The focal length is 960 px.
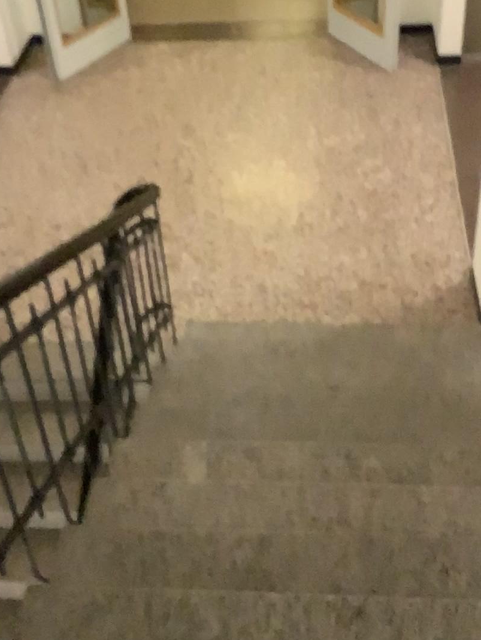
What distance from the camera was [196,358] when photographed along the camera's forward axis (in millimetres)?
4772

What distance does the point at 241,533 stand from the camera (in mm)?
2955

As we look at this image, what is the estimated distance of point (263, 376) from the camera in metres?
4.46

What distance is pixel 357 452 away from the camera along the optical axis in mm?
3550

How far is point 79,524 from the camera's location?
3.03m

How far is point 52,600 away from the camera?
259cm

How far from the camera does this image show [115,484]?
3.34 meters

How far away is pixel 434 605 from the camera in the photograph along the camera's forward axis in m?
2.54

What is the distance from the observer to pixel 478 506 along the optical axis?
3.10 metres
